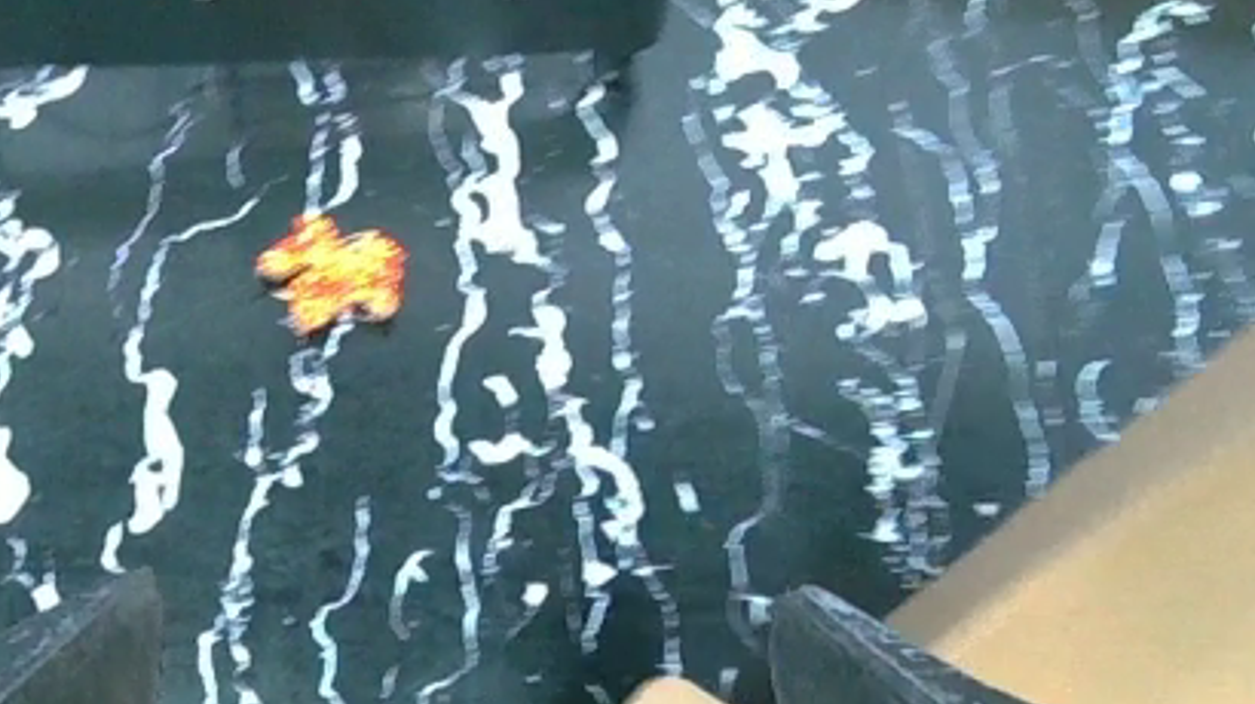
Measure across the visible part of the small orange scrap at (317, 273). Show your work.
True span ≈ 4.6 cm
Edges: (267, 284), (405, 256)
Span in the image = √((405 − 267)² + (284 − 256)²) = 141 px
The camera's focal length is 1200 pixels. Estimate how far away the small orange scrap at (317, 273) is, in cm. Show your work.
Depth = focal length × true span ÷ span in the image = 1200 × 4.6 ÷ 141 = 39.1 cm
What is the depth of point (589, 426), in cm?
38.9
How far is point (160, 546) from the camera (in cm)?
36.3
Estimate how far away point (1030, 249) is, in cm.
42.9
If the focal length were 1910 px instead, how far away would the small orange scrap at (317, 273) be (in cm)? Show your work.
Depth = focal length × true span ÷ span in the image = 1910 × 4.6 ÷ 141 = 62.3 cm
